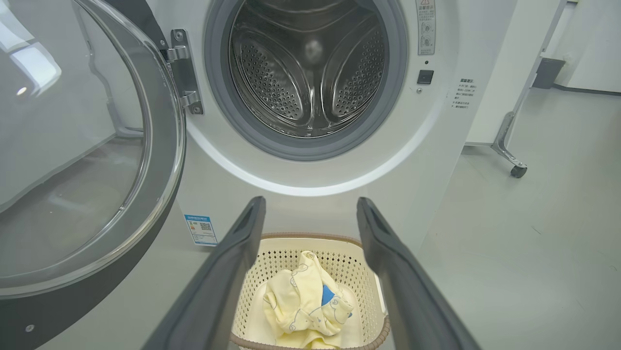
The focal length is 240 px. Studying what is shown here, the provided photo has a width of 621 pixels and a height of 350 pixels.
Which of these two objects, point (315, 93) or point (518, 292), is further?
point (518, 292)

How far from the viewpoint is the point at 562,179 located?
97.4 centimetres

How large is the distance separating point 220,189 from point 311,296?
280mm

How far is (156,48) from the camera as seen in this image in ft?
0.955

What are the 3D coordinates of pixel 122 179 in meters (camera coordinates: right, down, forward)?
(-0.241, 0.013, 0.305)

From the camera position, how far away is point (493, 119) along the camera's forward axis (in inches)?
41.11

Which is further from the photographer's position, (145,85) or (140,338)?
(140,338)

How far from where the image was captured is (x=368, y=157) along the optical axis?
46.0 centimetres

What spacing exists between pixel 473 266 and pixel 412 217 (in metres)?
0.279

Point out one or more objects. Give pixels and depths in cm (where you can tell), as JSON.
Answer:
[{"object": "perforated steel drum", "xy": [311, 73], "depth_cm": 41.8}, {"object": "large round washing machine door", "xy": [73, 161]}]

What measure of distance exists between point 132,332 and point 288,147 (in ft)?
1.625

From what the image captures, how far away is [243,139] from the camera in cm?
46.2

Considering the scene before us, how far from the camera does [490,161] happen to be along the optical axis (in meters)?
1.094

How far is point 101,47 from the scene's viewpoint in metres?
0.254

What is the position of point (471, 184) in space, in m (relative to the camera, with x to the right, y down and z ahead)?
(0.643, 0.064, 0.933)

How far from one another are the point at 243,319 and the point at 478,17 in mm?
620

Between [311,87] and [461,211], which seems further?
[461,211]

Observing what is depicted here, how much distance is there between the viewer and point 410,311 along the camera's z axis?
0.061 meters
